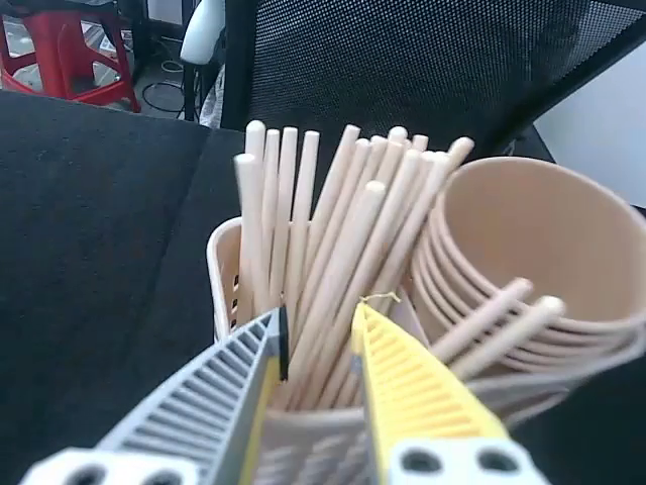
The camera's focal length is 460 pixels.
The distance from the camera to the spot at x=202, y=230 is 0.365 meters.
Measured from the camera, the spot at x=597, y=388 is 0.338 meters away.
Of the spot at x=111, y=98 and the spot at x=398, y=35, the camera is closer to the spot at x=398, y=35.
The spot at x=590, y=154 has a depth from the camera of 1.092 meters.
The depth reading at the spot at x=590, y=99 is 1.103 meters.
